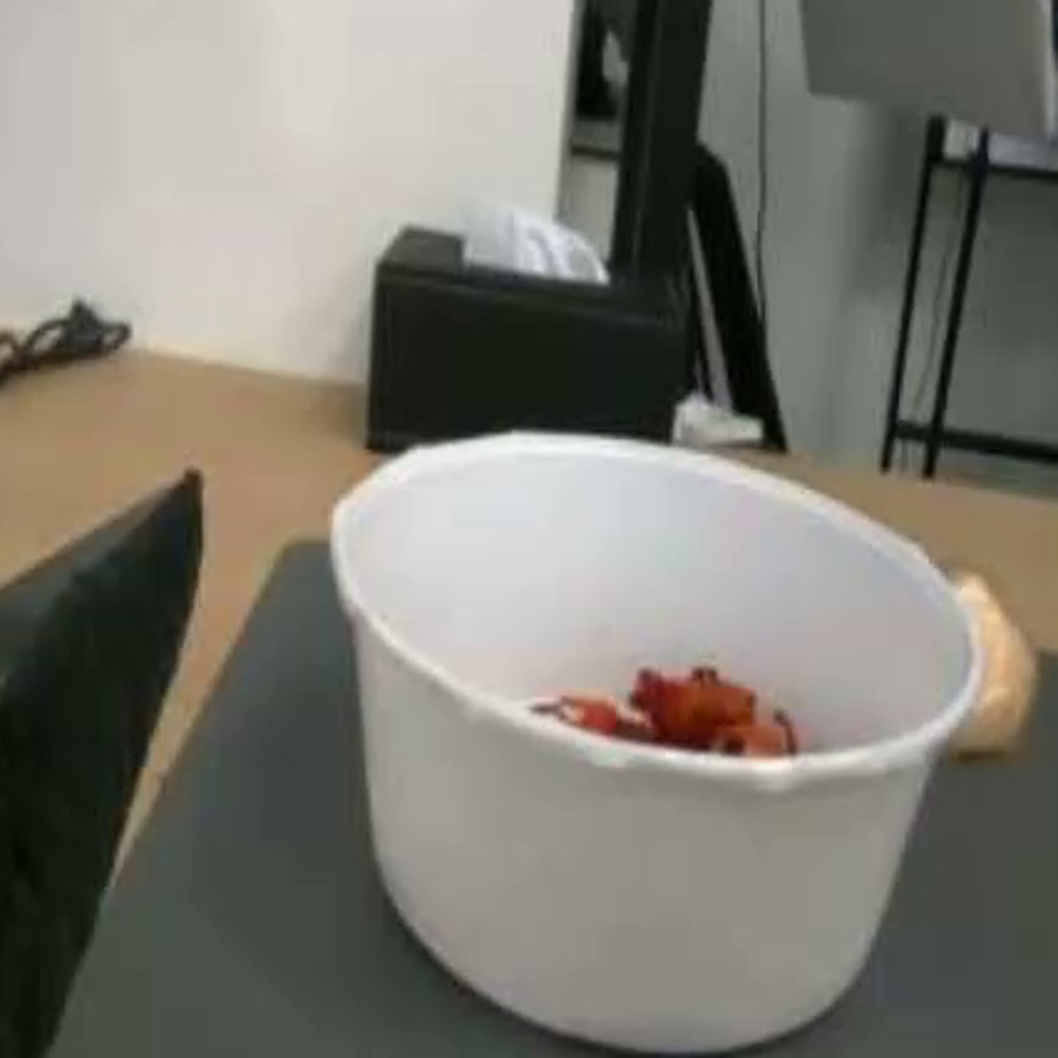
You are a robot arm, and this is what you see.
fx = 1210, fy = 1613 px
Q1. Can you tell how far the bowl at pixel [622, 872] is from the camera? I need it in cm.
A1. 34.7 centimetres.

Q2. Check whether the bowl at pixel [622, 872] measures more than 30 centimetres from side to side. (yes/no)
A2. No

